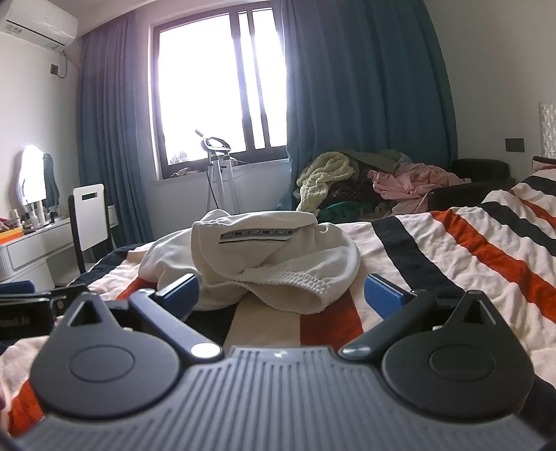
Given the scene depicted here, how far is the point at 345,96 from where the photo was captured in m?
1.720

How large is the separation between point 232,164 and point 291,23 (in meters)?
1.230

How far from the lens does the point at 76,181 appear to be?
1712 millimetres

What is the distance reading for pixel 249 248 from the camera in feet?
1.689

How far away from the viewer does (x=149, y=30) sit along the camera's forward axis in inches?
65.57

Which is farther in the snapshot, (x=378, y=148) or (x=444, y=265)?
(x=378, y=148)

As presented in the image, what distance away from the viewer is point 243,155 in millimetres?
1987

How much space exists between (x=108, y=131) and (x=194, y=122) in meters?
0.756

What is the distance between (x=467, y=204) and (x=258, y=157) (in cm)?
150.3

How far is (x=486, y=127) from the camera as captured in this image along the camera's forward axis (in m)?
1.366

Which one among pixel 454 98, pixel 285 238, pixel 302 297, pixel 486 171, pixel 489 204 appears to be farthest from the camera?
pixel 454 98

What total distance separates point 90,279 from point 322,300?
2.023 feet

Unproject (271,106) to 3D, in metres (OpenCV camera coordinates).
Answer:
(-0.094, -0.883, 1.927)

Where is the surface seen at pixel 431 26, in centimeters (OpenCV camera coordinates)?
(130.6, -168.3, 152.2)

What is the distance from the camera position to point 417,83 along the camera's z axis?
5.526 feet

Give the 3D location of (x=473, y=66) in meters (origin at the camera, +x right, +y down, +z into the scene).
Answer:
(1.415, -1.126, 1.277)

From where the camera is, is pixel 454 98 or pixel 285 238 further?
pixel 454 98

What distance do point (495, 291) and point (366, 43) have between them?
198.3cm

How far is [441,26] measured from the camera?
1423 millimetres

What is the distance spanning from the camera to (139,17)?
61.87 inches

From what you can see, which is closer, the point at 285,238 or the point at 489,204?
the point at 285,238

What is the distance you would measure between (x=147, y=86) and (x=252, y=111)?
3.098ft

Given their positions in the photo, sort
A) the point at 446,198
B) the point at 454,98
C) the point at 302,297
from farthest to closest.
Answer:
the point at 454,98 > the point at 446,198 > the point at 302,297
